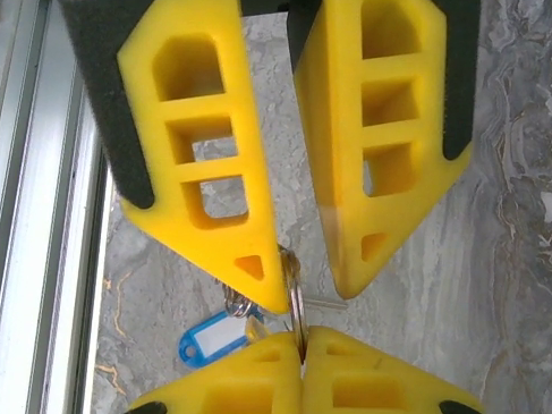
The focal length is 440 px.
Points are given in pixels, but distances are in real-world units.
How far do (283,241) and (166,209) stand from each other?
19.7cm

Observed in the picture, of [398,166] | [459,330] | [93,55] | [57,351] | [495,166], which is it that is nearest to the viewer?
[93,55]

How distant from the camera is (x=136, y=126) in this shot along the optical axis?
0.073 metres

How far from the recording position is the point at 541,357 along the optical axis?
26.8cm

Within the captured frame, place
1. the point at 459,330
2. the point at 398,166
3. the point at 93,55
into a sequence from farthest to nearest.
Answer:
1. the point at 459,330
2. the point at 398,166
3. the point at 93,55

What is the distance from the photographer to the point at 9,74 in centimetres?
28.4

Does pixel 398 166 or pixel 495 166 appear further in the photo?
pixel 495 166

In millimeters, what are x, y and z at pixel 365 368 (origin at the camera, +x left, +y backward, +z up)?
(-15, -74, -27)

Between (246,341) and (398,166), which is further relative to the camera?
(246,341)

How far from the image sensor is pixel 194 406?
66 mm

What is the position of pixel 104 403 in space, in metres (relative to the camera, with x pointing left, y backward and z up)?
(0.091, -0.244, -0.104)

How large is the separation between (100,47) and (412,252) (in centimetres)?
24.4

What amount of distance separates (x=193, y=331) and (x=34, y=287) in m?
0.092

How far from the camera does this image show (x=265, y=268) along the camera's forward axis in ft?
0.277

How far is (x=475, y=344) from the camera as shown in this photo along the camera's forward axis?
0.267 m

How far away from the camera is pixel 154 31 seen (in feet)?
0.222

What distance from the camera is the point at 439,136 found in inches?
3.15

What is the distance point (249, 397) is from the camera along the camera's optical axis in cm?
7.4

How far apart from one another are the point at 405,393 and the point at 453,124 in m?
0.047

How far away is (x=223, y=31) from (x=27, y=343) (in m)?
0.241

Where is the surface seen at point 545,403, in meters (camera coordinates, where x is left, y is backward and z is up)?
(-0.162, -0.262, -0.118)

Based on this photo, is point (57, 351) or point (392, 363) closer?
point (392, 363)

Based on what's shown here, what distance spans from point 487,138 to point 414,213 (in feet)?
0.834
